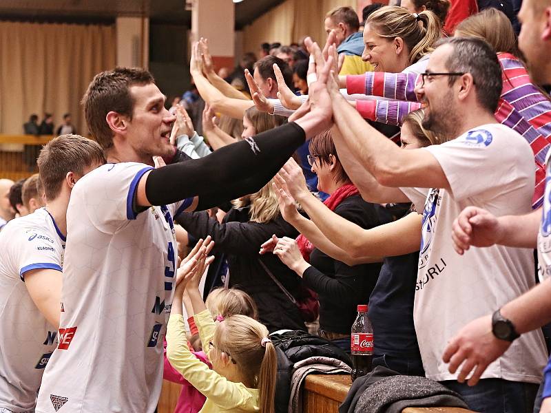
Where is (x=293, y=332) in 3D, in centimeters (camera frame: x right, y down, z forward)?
(8, 54, 711)

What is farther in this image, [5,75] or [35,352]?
[5,75]

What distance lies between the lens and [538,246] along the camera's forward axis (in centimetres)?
373

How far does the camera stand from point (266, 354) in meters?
6.38

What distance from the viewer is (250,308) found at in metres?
7.41

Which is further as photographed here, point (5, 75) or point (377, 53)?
point (5, 75)

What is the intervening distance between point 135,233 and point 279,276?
303cm

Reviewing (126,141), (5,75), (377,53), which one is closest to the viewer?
(126,141)

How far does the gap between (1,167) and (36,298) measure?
28.9 m

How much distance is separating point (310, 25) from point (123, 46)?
29.7 ft

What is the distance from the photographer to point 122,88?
18.3 feet

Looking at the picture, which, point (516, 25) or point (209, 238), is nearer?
point (209, 238)

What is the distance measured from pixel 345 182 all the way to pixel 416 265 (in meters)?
1.48

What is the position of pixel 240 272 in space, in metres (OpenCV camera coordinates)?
(-0.17, 0.33, 8.16)

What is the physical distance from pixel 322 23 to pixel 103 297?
21.5m

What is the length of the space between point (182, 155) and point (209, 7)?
13840 millimetres

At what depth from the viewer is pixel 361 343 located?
5926mm

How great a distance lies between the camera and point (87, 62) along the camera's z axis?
119 feet

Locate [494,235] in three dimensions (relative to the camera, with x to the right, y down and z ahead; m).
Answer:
(0.51, 0.07, 3.82)

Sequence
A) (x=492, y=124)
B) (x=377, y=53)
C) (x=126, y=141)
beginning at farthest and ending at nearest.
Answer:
1. (x=377, y=53)
2. (x=126, y=141)
3. (x=492, y=124)

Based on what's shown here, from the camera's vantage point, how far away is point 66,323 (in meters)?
5.04

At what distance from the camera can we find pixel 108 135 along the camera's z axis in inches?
219

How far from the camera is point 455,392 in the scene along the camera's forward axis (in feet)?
15.7
